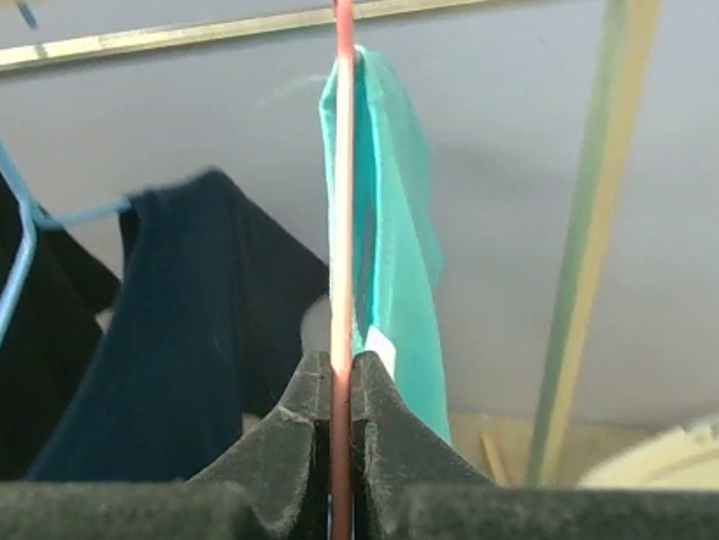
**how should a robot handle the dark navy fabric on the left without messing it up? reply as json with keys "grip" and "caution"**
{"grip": "pinch a fold of the fabric gently or lift it by its hanger", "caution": "move slowly so it doesn't slip off or snag on things nearby"}

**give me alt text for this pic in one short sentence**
a gripper's dark jaws close around a thin pink rod in front of hanging clothes and a pale wall.

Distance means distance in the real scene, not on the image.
**Distance from pixel [584, 309] to pixel [227, 302]? Roughly is fine.**
23cm or so.

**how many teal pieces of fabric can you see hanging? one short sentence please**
there is one teal piece of fabric hanging.

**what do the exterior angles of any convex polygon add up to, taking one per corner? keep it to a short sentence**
they always add up to 360 degrees.

